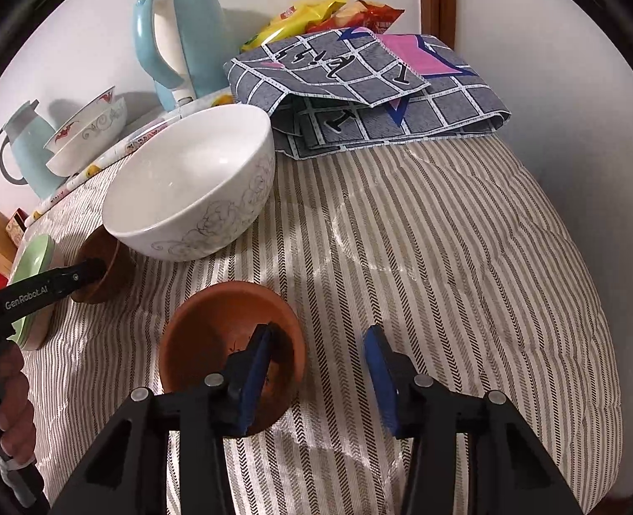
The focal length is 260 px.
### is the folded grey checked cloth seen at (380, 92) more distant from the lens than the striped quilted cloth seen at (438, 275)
yes

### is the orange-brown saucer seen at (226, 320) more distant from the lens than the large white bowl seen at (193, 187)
no

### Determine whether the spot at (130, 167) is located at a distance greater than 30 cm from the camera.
no

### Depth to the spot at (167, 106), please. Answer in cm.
29.2 cm

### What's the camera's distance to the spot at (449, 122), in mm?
187 mm

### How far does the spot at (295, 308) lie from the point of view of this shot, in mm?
135 mm

